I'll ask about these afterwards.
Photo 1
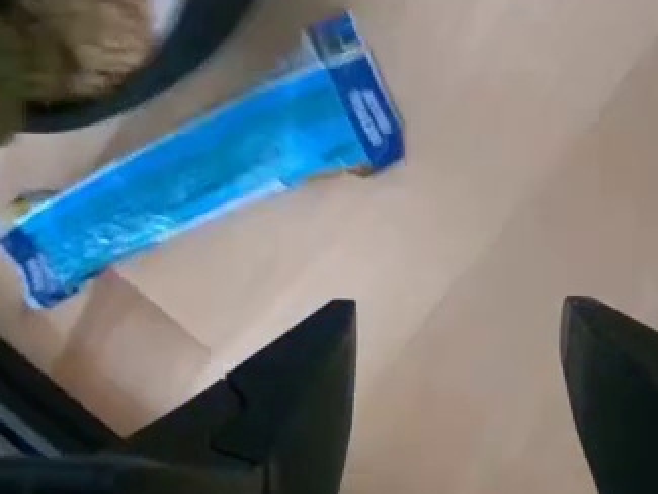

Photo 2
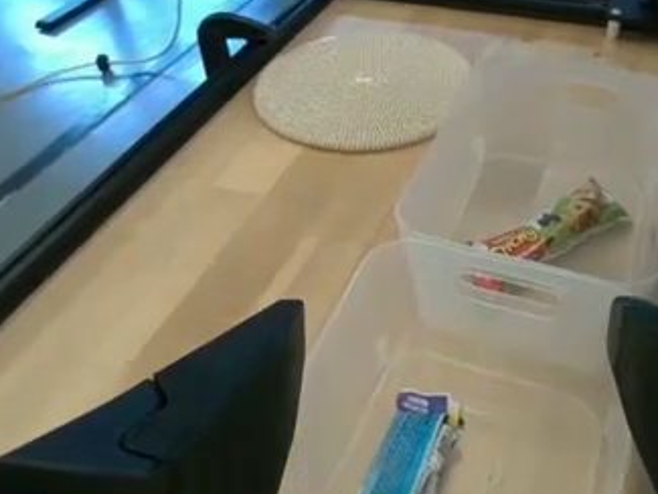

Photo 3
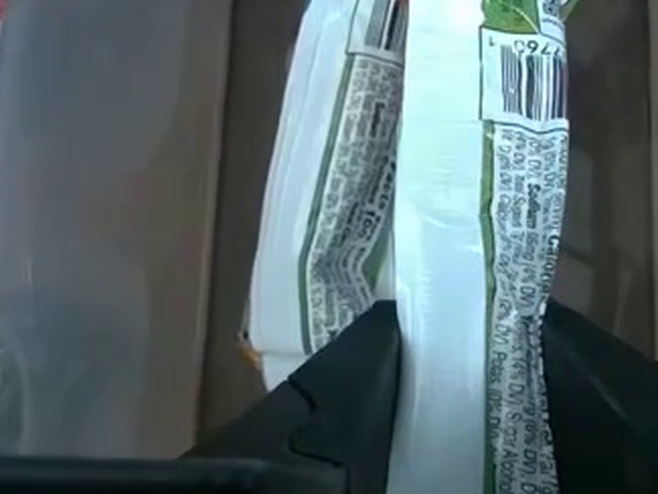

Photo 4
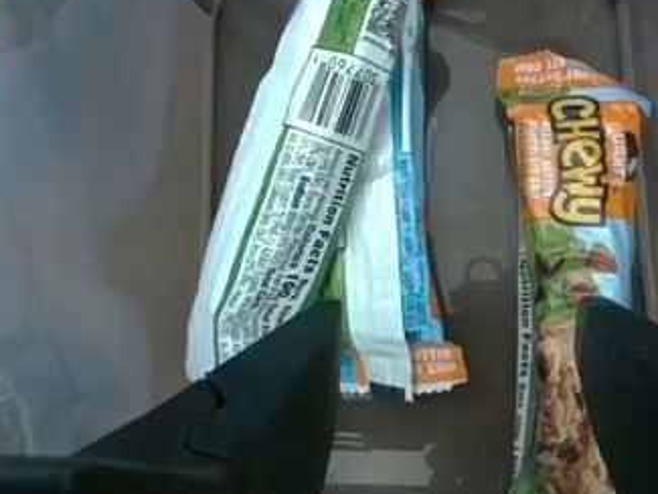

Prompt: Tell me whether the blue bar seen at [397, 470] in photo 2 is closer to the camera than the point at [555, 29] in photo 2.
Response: Yes

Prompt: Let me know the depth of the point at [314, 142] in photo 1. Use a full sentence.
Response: The distance from the camera to the point at [314, 142] in photo 1 is 18.2 centimeters.

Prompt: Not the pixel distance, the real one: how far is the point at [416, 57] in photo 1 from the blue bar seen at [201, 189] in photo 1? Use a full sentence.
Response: The distance from the point at [416, 57] in photo 1 to the blue bar seen at [201, 189] in photo 1 is 7.2 centimeters.

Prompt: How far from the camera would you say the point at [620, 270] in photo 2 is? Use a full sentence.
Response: In camera coordinates, the point at [620, 270] in photo 2 has a depth of 41.2 centimeters.

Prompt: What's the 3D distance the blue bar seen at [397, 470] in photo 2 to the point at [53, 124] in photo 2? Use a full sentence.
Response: The vector from the blue bar seen at [397, 470] in photo 2 to the point at [53, 124] in photo 2 has a length of 245.1 centimeters.

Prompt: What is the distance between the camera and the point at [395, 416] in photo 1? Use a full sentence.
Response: From where the picture was taken, the point at [395, 416] in photo 1 is about 21.2 centimeters away.

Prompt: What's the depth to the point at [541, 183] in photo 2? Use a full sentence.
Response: Along the camera's viewing axis, the point at [541, 183] in photo 2 is 48.1 centimeters out.

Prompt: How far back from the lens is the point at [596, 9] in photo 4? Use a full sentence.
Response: The point at [596, 9] in photo 4 has a depth from the camera of 17.7 centimeters.

